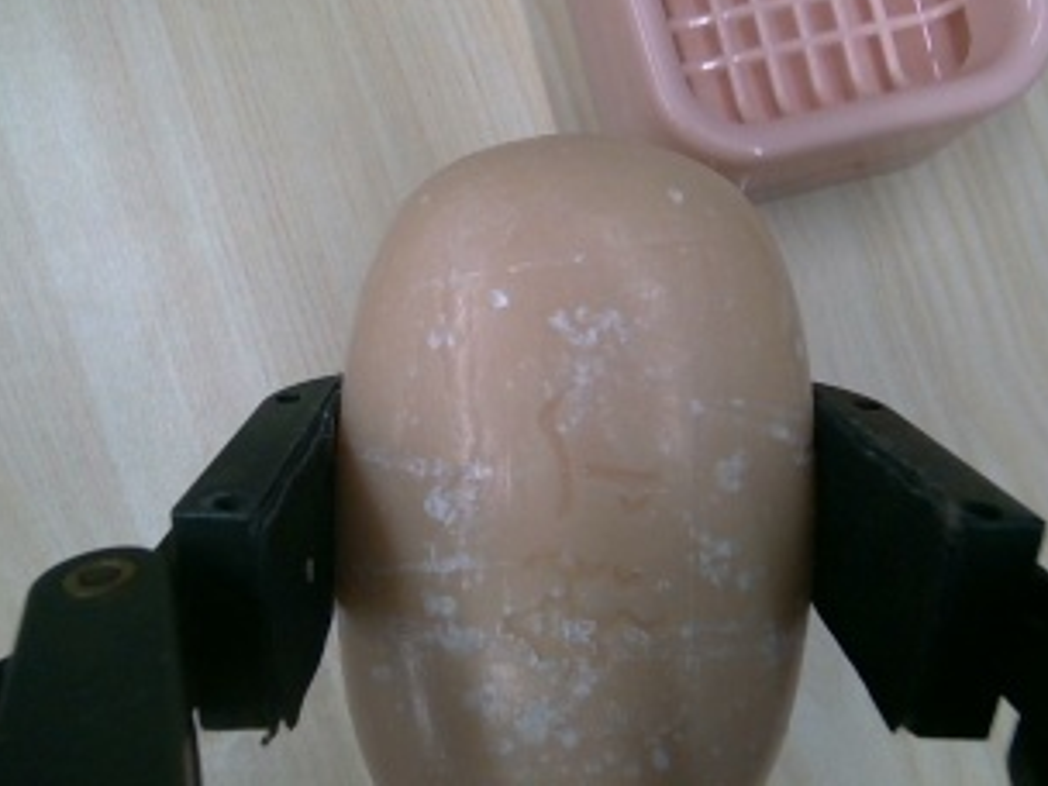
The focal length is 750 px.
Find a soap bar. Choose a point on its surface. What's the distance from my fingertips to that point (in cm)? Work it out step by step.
Where the fingertips would meet: at (551, 415), depth ≈ 11.2 cm
Soap bar: at (577, 467), depth ≈ 7.2 cm
Ahead = object depth - fingertip depth = 7.2 - 11.2 = -4.0 cm
Right of the fingertips ≈ -0.1 cm
Down from the fingertips ≈ 0.3 cm
Total distance = sqrt(ahead^2 + right^2 + down^2) = sqrt((-4.0)^2 + (-0.1)^2 + 0.3^2) = 4.0 cm
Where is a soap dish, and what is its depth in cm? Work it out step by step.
Location: (804, 70)
Edges: (587, 77), (1035, 77)
Size in pixels = 1035 - 587 = 448 px
Actual size ≈ 8.8 cm
Depth = focal length * actual size / size in pixels = 750 * 8.8 / 448 = 14.7 cm
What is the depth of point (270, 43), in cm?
17.0
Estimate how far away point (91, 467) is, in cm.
16.2
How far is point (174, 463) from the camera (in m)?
0.16
